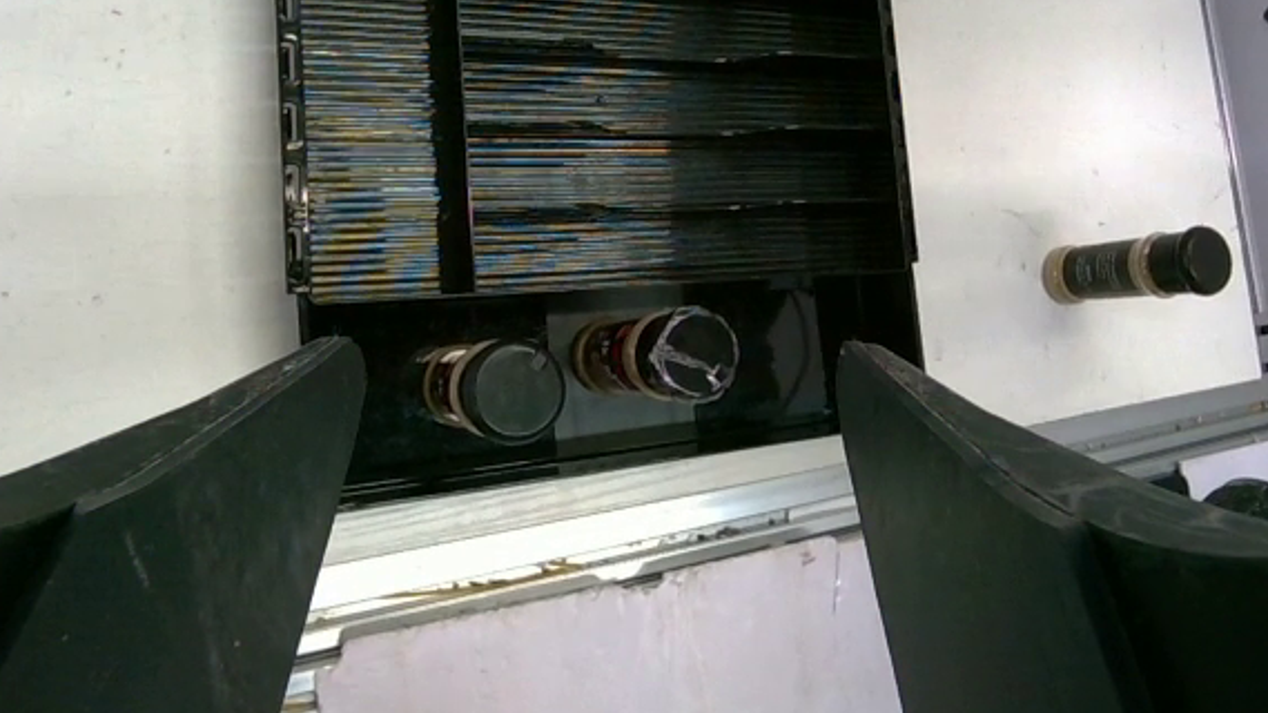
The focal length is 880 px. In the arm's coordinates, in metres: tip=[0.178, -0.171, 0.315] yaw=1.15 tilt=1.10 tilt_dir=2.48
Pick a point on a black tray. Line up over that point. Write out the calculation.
Black tray: pixel (582, 96)
Where the gripper would land: (358, 386)
Gap right in the image ≈ 0.107 m
Gap up in the image ≈ 0.156 m
Image right, in the arm's axes = (cos(yaw), sin(yaw)) = (cos(1.15), sin(1.15)) = (0.408, 0.913)
Image up, in the arm's axes = (-sin(yaw), cos(yaw)) = (-0.913, 0.408)
Move = gap right · image right + gap up · image up = 0.107 · (0.408, 0.913) + 0.156 · (-0.913, 0.408) = (-0.099, 0.161) m
Goal = tip + move = (0.178, -0.171) + (-0.099, 0.161) = (0.079, -0.010) m
Distance to move = √((-0.099)² + 0.161²) = 0.189 m
Lined up before moving (within 0.02 m)? 0.189 ≥ 0.02, so no
